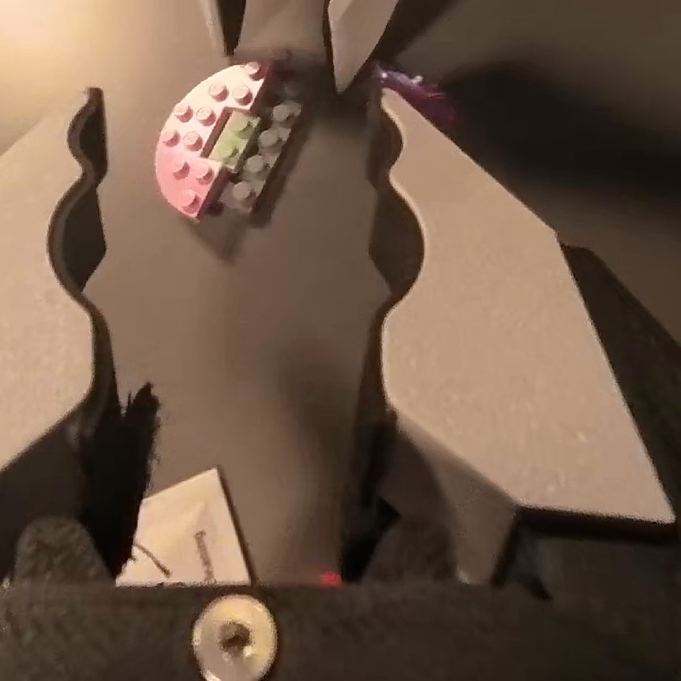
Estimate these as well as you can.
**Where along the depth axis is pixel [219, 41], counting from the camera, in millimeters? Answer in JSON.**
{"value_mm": 174}

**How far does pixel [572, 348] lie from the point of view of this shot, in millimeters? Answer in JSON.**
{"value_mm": 85}

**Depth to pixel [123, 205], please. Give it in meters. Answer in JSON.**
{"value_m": 0.178}

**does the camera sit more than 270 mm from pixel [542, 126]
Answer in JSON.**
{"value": false}

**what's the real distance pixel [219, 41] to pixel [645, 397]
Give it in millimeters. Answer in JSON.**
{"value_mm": 141}

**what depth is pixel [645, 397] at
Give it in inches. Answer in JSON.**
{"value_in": 3.2}

